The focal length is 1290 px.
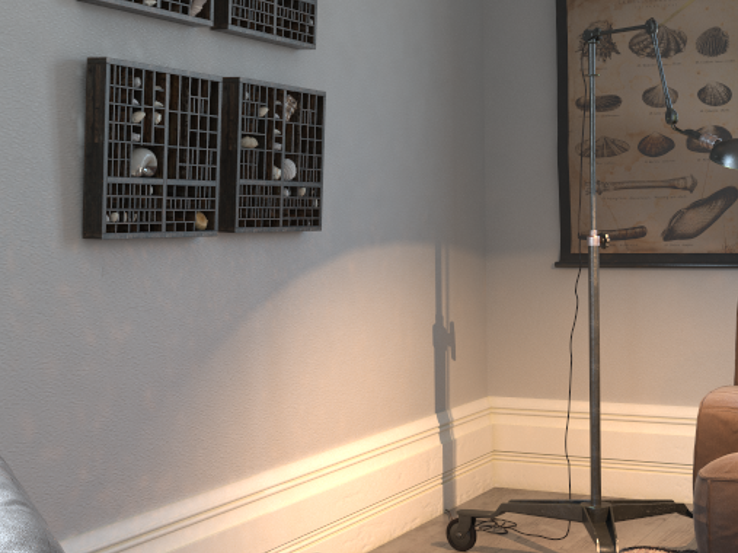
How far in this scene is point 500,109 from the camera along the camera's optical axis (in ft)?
16.7

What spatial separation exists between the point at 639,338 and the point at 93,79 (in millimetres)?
2640

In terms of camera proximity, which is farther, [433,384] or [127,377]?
[433,384]

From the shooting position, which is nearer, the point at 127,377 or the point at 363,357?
the point at 127,377

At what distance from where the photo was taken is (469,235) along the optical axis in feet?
16.4

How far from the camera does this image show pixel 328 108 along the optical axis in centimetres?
400

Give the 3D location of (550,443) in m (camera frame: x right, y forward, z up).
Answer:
(0.71, 5.02, -0.65)

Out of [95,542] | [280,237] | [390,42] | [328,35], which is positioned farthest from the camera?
[390,42]

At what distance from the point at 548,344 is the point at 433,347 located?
0.58 m

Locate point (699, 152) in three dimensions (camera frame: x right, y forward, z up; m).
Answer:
(1.21, 4.70, 0.46)

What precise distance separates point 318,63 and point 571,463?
1968 mm

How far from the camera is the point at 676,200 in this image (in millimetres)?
4755

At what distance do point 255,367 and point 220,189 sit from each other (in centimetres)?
53

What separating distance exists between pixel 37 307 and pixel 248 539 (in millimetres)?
1024

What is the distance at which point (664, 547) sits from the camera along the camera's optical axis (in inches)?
157

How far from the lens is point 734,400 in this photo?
144 inches

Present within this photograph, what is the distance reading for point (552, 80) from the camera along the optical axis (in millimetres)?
4994

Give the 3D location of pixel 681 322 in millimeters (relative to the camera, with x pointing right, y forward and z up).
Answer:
(1170, 4802, -171)

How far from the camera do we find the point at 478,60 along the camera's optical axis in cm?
507

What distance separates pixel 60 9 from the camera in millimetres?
2896

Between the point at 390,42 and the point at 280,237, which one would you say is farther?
the point at 390,42

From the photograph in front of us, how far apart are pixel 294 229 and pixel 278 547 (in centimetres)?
91

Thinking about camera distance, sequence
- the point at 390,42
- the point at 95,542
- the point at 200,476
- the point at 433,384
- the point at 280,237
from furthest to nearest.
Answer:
1. the point at 433,384
2. the point at 390,42
3. the point at 280,237
4. the point at 200,476
5. the point at 95,542
